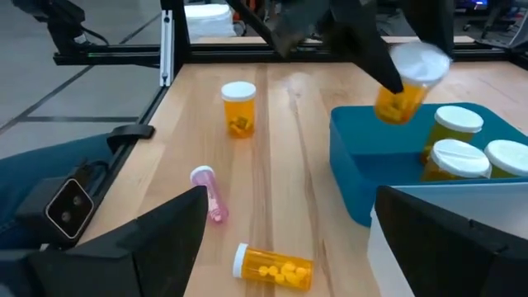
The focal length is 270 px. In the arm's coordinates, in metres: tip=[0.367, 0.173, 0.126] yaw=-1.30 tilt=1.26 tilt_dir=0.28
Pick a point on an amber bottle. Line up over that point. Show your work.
Amber bottle: at (404, 82)
Where the gripper would land: below the picture
Error right in the picture: about 0.098 m
Error up in the picture: about 0.122 m
Picture right, in the arm's axes = (cos(yaw), sin(yaw)) = (cos(-1.30), sin(-1.30)) = (0.267, -0.964)
Picture up, in the arm's axes = (-sin(yaw), cos(yaw)) = (0.964, 0.267)
Move = error right * picture right + error up * picture up = 0.098 * (0.267, -0.964) + 0.122 * (0.964, 0.267) = (0.144, -0.062) m
Goal = tip + move = (0.367, 0.173) + (0.144, -0.062) = (0.511, 0.111) m
Length of the move = sqrt(0.144^2 + (-0.062)^2) = 0.157 m
Lined up before moving (within 0.02 m)? 0.157 >= 0.02, so no
